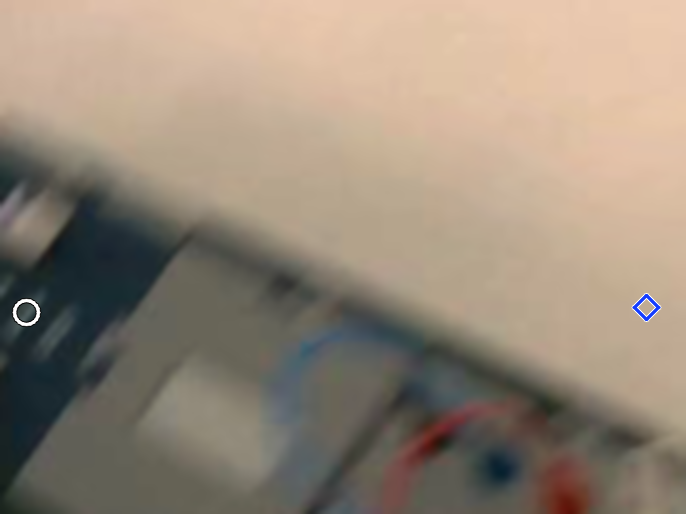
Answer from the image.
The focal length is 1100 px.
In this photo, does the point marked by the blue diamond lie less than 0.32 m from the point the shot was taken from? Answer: no
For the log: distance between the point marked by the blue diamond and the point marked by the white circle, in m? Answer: approx. 0.226 m
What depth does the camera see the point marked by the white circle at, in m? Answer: approx. 0.390 m
